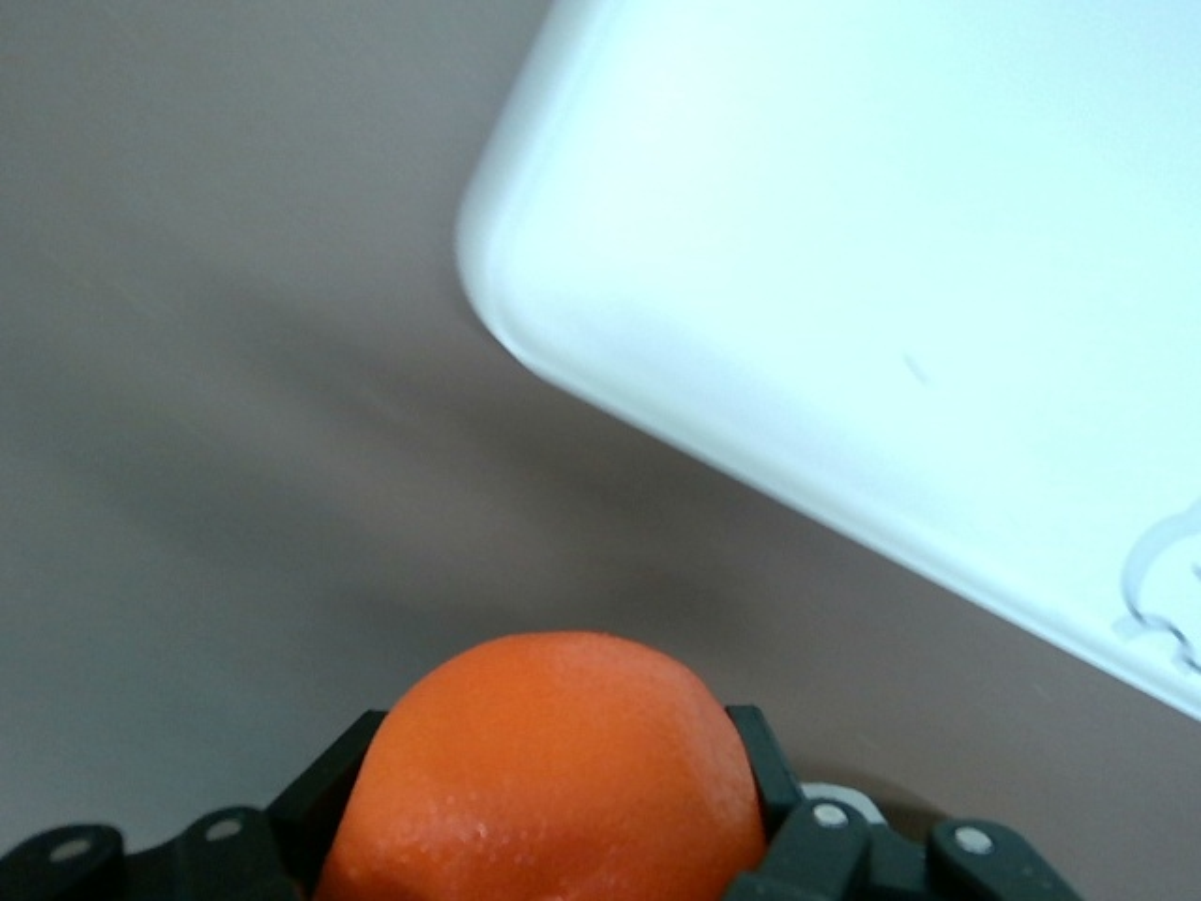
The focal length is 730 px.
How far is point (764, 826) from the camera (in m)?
0.115
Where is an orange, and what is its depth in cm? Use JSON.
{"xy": [556, 764], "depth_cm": 9.8}
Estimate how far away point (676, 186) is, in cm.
21.2
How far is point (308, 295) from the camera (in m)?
0.221
